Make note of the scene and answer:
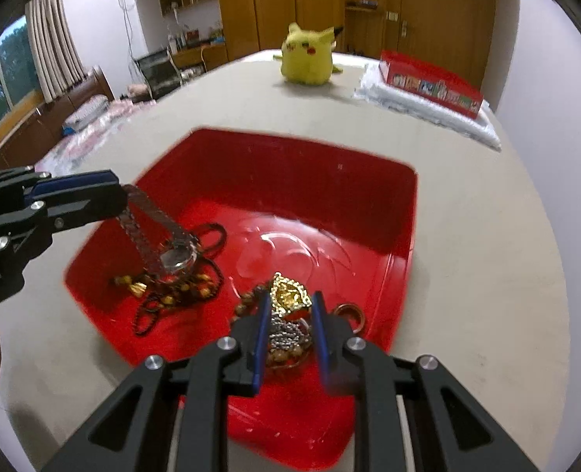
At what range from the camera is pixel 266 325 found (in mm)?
94

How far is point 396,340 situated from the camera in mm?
165

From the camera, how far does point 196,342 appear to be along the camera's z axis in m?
0.174

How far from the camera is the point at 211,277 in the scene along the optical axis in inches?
8.24

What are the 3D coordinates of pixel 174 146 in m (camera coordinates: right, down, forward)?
(-0.129, -0.101, 0.233)

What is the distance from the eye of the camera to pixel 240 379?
67 mm

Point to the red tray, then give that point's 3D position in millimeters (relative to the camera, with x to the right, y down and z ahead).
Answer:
(290, 235), at (0, -1, 232)

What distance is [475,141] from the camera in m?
0.357

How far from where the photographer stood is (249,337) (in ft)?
0.283

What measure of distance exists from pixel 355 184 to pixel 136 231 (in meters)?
0.189

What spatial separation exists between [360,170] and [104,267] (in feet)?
0.880

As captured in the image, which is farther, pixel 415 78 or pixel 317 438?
pixel 415 78

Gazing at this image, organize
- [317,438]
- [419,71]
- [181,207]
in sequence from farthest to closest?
[419,71]
[181,207]
[317,438]

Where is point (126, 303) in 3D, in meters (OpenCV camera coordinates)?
(-0.168, 0.067, 0.195)

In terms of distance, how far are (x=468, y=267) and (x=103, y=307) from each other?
381 mm

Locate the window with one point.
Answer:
(2, 75)

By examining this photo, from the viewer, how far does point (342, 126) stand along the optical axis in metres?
0.360

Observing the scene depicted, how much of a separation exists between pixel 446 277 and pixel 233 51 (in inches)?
96.86

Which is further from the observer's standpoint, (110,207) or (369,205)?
(369,205)
